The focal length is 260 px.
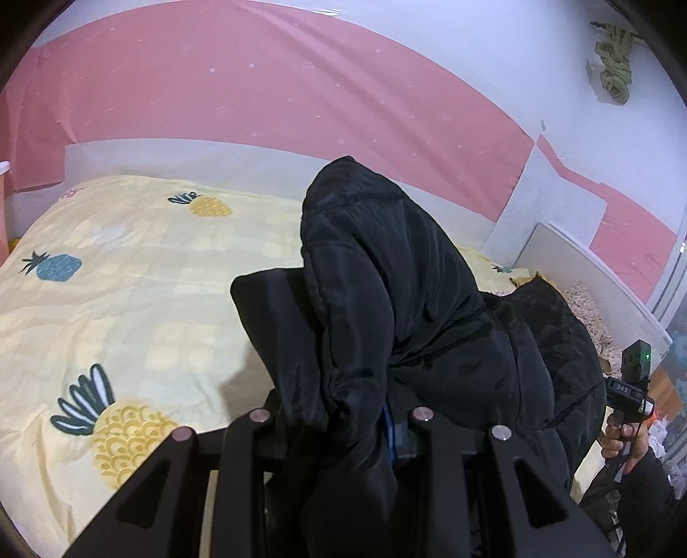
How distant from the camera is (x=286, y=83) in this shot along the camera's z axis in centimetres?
52.5

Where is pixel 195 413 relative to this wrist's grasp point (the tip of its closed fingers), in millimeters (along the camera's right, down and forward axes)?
(-153, 92, 101)

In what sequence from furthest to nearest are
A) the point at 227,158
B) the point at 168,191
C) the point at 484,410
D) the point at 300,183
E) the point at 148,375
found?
the point at 300,183
the point at 227,158
the point at 168,191
the point at 148,375
the point at 484,410

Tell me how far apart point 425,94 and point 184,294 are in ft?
2.758

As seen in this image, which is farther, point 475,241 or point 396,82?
point 475,241

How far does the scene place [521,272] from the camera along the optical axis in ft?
3.641

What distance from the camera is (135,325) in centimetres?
27.4

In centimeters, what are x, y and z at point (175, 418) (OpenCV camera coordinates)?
(-17.1, 12.9, 21.6)

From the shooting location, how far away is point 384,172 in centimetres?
77.0

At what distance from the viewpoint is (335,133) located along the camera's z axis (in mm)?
655

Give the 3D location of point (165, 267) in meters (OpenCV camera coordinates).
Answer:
(-0.297, -0.046, 0.381)

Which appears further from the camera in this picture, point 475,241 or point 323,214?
point 475,241

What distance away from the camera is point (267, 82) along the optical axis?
1.669ft

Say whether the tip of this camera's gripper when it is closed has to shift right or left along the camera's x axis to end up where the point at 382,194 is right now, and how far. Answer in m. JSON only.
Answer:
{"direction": "right", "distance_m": 0.022}

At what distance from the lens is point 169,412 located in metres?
0.217

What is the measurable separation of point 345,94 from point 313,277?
2.421 ft

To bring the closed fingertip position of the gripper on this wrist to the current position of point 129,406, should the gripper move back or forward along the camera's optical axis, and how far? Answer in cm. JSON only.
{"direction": "forward", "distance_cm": 6.5}

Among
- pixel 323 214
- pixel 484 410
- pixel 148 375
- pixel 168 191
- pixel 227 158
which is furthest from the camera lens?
pixel 227 158

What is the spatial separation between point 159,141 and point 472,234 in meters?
1.202

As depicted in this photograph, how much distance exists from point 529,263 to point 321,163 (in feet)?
3.743

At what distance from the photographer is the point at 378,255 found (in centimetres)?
9.9

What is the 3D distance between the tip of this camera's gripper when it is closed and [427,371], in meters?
0.047

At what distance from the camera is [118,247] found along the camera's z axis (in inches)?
14.06

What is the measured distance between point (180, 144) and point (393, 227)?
726 mm

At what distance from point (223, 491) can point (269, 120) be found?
2.487 feet

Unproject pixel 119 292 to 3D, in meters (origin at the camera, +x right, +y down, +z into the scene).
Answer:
(-0.329, -0.002, 0.296)

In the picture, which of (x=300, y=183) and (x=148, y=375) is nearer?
(x=148, y=375)
